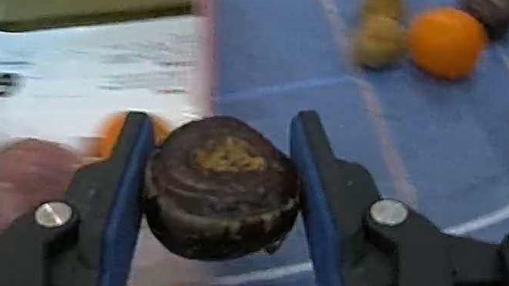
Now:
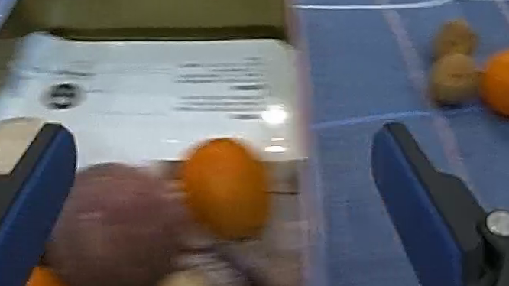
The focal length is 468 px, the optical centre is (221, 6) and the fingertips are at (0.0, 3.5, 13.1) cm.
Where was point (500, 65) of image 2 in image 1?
[425, 26]
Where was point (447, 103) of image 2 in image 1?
[372, 67]
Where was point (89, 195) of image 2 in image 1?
[2, 167]
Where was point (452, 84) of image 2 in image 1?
[377, 48]
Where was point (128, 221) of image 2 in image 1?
[36, 190]
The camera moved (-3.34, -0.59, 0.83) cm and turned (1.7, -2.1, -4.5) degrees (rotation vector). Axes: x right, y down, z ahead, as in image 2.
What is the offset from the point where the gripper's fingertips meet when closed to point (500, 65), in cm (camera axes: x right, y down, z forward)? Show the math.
Same point in image 1: (425, 26)
Lens distortion: too large to triangulate
Estimated depth ≈ 20.4 cm
Right of the camera ≈ 14.1 cm
Down from the camera ≈ 2.9 cm
From the fingertips = (right, down, depth) − fingertips = (14.1, 2.9, 20.4) − (0.0, 3.5, 13.1) = (14.1, -0.6, 7.3) cm
Between the fingers? no
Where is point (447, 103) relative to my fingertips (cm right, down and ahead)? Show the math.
Same point in image 1: (372, 67)
Lens distortion: too large to triangulate
Estimated depth ≈ 21.4 cm
Right of the camera ≈ 11.5 cm
Down from the camera ≈ 4.9 cm
From the fingertips = (right, down, depth) − fingertips = (11.5, 4.9, 21.4) − (0.0, 3.5, 13.1) = (11.5, 1.4, 8.3) cm
Between the fingers? no
